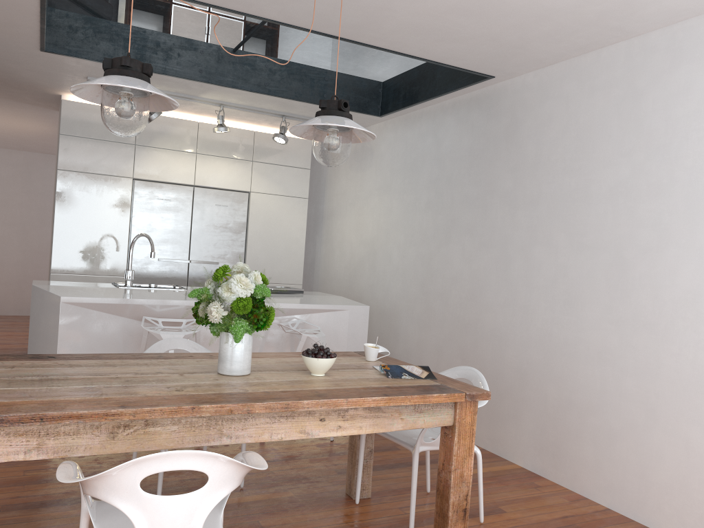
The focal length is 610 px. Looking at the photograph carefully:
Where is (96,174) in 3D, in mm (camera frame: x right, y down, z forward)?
(-2305, -804, 5503)

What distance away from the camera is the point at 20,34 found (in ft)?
12.8

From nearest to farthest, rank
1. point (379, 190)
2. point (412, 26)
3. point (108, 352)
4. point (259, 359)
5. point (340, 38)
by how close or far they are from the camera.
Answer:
point (259, 359)
point (412, 26)
point (340, 38)
point (108, 352)
point (379, 190)

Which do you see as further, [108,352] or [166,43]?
[166,43]

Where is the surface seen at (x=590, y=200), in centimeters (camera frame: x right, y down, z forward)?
(135, -36, 345)

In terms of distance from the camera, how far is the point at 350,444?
3163mm

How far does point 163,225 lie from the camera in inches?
228

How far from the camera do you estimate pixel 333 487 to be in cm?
324

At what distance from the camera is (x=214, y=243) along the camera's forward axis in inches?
237

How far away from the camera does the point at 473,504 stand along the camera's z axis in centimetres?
315

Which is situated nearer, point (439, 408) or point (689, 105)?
point (439, 408)

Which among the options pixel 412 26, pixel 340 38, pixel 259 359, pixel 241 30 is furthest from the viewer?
pixel 241 30

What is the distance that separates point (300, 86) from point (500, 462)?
328 centimetres

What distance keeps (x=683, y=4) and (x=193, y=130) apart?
14.2 ft

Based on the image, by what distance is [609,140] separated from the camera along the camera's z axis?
3.36 m

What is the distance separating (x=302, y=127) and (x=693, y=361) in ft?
6.92

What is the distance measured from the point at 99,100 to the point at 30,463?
2099mm

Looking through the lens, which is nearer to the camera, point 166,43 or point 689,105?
point 689,105

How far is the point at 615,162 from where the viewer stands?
3314mm

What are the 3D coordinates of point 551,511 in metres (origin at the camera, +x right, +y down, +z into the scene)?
(1.02, 1.27, 3.12)

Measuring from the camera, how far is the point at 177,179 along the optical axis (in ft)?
19.1

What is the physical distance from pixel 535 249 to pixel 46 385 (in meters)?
2.85

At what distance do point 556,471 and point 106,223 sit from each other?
4.27 metres
